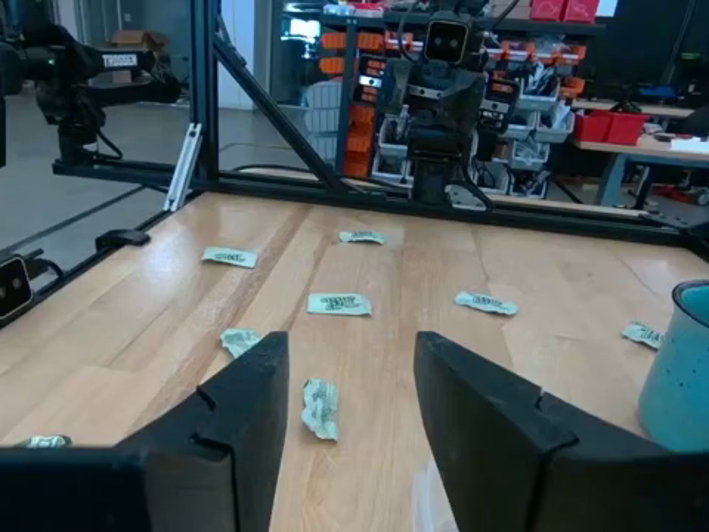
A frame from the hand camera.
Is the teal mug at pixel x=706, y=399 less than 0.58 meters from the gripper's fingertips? Yes.
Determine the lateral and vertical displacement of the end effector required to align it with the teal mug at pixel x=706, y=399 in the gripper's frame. 0.226 meters to the right / 0.114 meters down.
